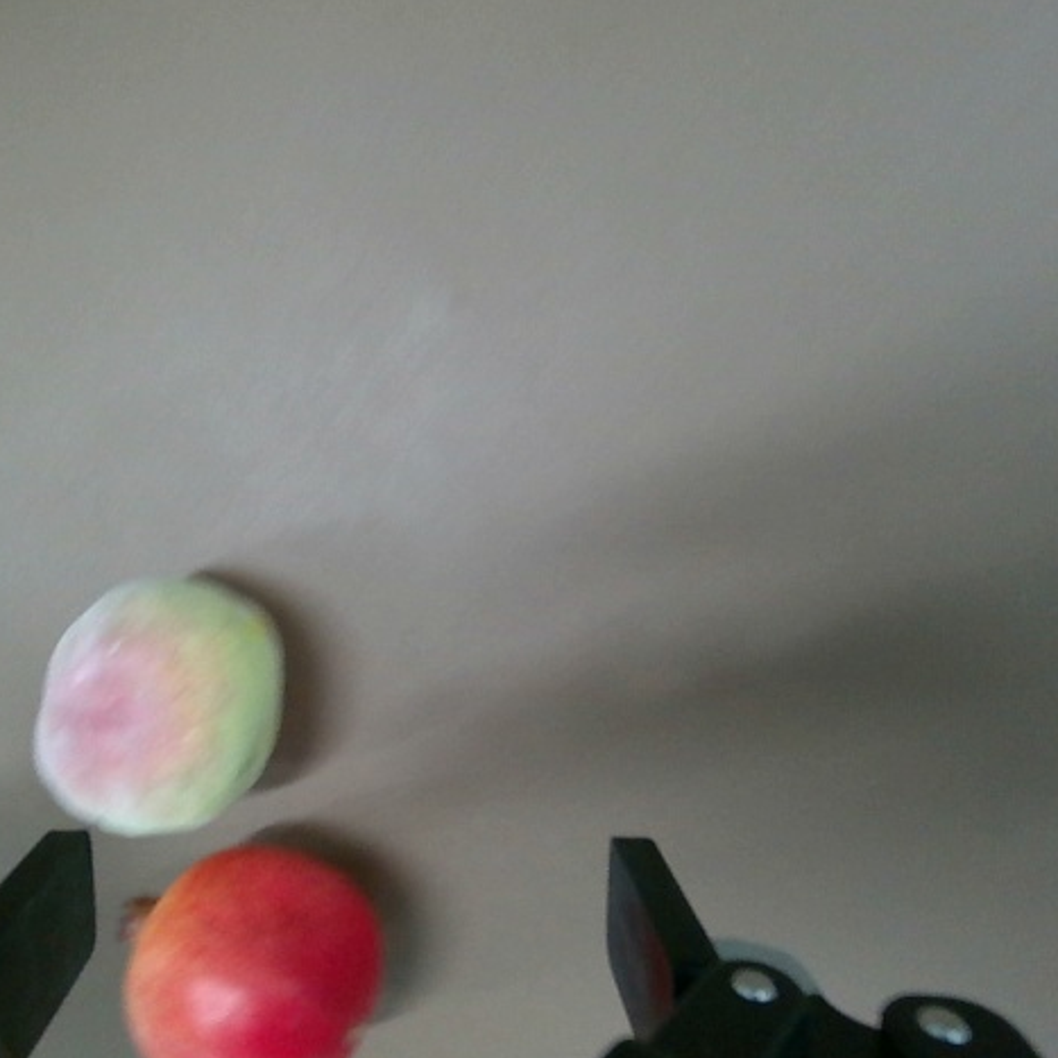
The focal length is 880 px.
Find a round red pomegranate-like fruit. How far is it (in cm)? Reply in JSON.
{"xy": [257, 963], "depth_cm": 24.5}
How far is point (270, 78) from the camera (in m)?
0.279
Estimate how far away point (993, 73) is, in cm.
23.6
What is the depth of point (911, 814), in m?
0.265
